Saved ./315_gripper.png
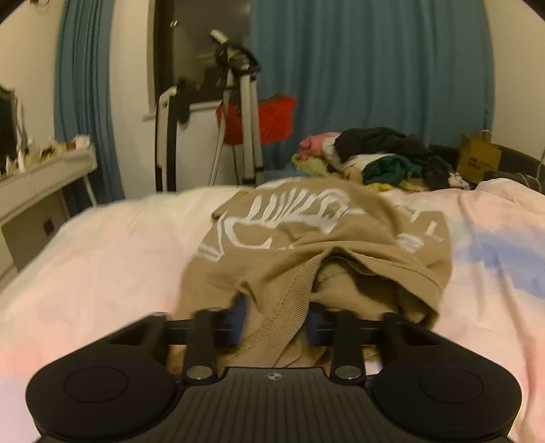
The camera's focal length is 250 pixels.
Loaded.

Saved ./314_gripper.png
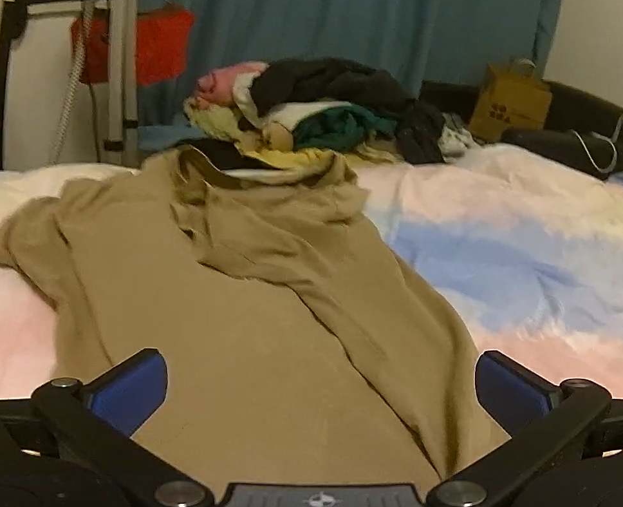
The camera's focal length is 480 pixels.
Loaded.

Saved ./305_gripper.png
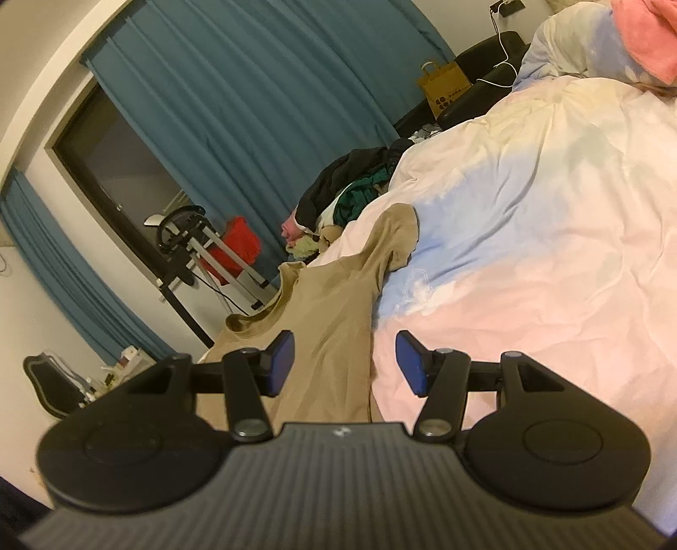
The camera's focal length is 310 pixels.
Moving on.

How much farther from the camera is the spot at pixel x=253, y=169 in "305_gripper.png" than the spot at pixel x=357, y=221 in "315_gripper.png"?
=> 147 centimetres
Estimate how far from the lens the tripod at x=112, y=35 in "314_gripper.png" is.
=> 96 centimetres
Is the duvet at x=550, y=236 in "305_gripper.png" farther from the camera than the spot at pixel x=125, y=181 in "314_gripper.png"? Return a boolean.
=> false
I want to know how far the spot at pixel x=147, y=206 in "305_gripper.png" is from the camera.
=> 179 centimetres
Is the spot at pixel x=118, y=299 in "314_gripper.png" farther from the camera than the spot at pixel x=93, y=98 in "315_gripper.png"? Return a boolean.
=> false
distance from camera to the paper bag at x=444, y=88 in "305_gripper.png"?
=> 140 centimetres
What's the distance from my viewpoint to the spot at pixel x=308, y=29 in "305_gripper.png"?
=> 143 centimetres
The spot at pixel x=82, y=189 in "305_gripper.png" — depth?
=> 161 centimetres
